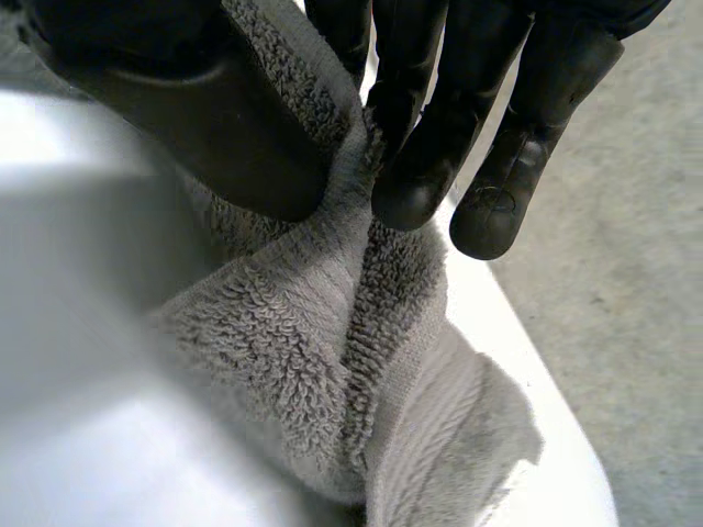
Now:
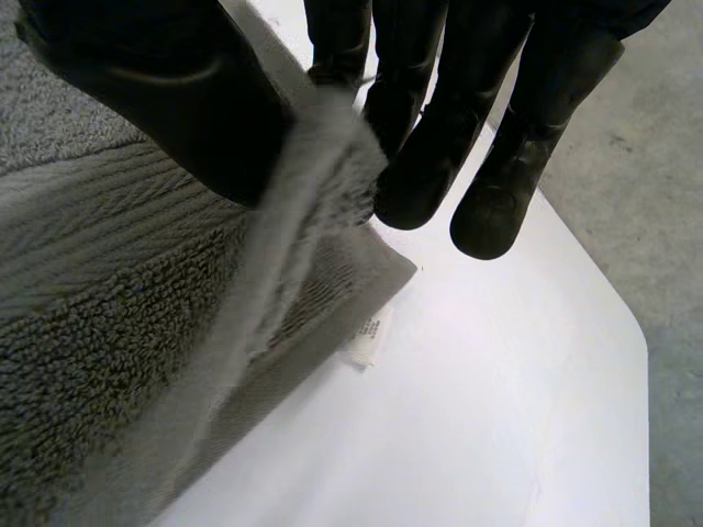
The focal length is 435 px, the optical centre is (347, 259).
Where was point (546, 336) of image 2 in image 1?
[559, 493]
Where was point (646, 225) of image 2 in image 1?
[615, 378]
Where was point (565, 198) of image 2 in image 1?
[547, 341]
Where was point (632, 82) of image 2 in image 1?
[614, 257]
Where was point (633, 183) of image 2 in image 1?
[607, 340]
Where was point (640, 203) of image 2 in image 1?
[612, 358]
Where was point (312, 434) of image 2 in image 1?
out of view
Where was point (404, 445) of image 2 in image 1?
out of view
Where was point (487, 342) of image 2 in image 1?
[531, 508]
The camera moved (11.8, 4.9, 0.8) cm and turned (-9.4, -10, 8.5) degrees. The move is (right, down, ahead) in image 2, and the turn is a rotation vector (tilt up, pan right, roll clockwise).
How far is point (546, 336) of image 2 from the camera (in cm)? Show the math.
In image 1: (559, 493)
Lens distortion: small
Corrected for the turn = (559, 493) rotated by (9.4, 10, -8.5) degrees = (673, 388)
Shift in x = 673 - 546 = 127 px
Pixels from centre = 673 - 347 = 326 px
Depth = (focal length × move right - pixels from centre × move ahead) / shift = (435 × 11.8 - 326 × 0.8) / 127 = (5133 - 260.8) / 127 = 4872.2 / 127 = 38.4 cm
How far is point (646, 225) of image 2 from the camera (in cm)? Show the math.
In image 1: (615, 378)
Lens distortion: small
Corrected for the turn = (615, 378) rotated by (9.4, 10, -8.5) degrees = (736, 264)
Shift in x = 736 - 646 = 90 px
Pixels from centre = 736 - 347 = 389 px
Depth = (focal length × move right - pixels from centre × move ahead) / shift = (435 × 11.8 - 389 × 0.8) / 90 = (5133 - 311.2) / 90 = 4821.8 / 90 = 53.6 cm
